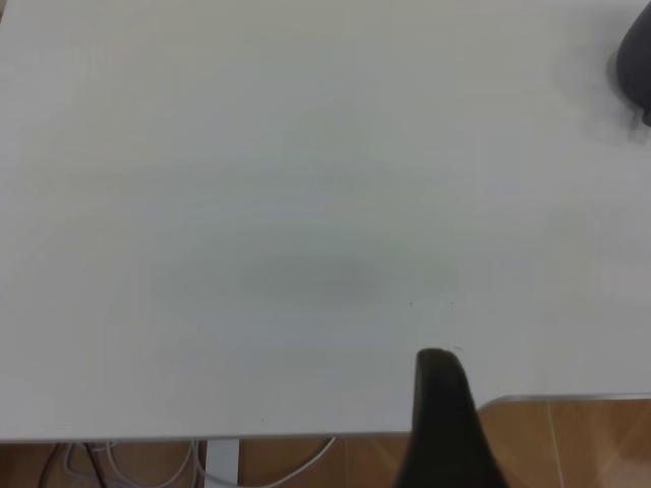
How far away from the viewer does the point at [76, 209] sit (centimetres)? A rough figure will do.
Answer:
53 centimetres.
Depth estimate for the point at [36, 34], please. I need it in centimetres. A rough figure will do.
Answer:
61 centimetres.
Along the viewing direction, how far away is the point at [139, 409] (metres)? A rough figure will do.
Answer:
0.46 metres.
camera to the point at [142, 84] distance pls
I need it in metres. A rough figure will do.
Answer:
0.59 metres.
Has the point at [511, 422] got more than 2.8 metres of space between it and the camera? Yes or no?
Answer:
No.
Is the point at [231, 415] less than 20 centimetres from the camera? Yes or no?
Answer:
No.
